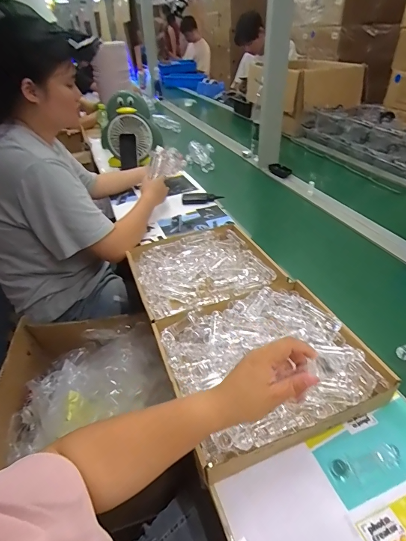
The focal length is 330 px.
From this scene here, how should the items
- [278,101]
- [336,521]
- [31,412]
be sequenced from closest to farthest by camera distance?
[336,521] < [31,412] < [278,101]

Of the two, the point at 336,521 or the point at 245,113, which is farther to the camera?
the point at 245,113

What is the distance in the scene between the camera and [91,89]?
1.862 meters

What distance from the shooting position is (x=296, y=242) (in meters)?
1.146

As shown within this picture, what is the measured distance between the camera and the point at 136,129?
1547 millimetres

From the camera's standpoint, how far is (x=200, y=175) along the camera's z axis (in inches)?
59.37

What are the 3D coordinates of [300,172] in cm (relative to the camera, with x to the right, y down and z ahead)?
(50.3, -50.6, 168.2)

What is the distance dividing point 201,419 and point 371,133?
1.410 metres

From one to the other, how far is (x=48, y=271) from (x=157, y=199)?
0.392m

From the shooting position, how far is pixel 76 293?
962 millimetres

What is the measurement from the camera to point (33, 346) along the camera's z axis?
33.64 inches

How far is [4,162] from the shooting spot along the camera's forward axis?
0.756m

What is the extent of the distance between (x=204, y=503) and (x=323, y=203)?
0.966 meters

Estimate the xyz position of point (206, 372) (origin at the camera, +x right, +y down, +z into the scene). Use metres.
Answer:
(0.006, 0.163, 0.523)

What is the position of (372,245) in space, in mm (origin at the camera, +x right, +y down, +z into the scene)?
(505, -73, 974)

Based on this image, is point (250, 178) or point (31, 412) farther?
point (250, 178)

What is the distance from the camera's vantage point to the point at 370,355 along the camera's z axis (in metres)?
0.520

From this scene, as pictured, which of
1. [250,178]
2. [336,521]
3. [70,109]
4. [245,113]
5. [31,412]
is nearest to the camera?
[336,521]

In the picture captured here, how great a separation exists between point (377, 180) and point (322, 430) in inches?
45.45

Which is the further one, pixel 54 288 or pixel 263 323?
pixel 54 288

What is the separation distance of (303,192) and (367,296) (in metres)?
0.440

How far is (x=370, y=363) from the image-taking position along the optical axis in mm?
518

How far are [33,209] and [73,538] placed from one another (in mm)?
719
